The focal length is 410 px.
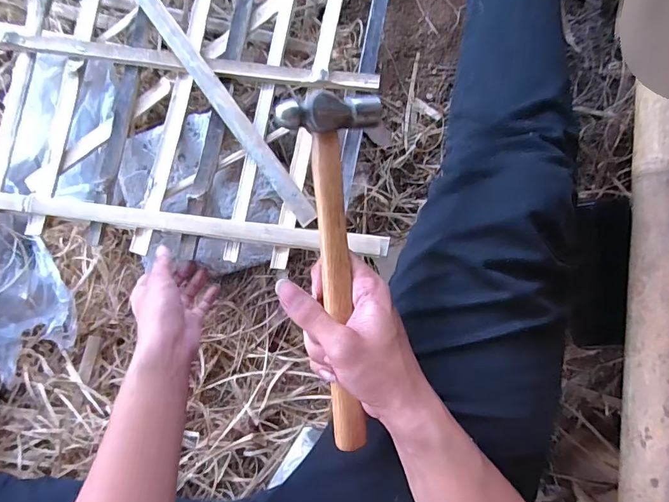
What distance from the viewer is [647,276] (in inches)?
13.66

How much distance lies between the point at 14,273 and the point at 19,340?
10.0cm

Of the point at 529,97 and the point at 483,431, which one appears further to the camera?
the point at 529,97

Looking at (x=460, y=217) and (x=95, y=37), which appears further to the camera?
(x=95, y=37)

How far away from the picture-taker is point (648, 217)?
1.168 ft

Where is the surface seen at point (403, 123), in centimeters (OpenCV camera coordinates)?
(9.5, -17.7, 56.6)

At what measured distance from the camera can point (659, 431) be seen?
32.2 centimetres

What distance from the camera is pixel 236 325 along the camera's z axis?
0.602 m

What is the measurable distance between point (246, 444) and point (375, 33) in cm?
57.3

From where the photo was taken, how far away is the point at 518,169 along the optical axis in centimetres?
32.7

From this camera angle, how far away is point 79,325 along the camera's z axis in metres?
0.594

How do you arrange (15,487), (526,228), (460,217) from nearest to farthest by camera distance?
(526,228), (460,217), (15,487)

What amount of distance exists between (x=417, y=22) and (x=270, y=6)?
0.672ft

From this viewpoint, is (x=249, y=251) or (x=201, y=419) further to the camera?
(x=201, y=419)

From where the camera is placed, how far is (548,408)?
0.344m

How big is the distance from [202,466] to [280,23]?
59.4 cm

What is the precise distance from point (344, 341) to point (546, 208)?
184mm

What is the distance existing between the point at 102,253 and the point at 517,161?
54.8 centimetres

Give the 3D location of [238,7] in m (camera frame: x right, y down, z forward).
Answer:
(-0.124, -0.314, 0.527)

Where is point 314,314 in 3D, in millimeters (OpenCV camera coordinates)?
(-14, 43, 282)

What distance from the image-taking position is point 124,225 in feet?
1.613

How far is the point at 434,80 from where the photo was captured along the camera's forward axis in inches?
22.53

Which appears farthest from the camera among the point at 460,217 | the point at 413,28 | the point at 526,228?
the point at 413,28
